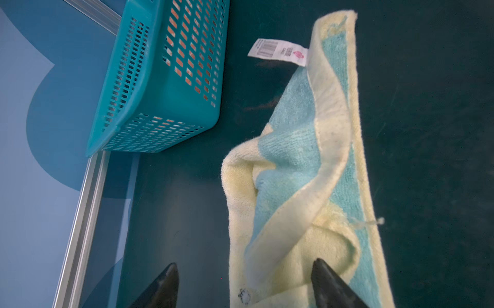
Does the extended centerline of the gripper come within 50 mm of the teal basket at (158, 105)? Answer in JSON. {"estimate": false}
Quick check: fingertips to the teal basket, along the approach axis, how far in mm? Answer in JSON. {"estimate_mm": 103}
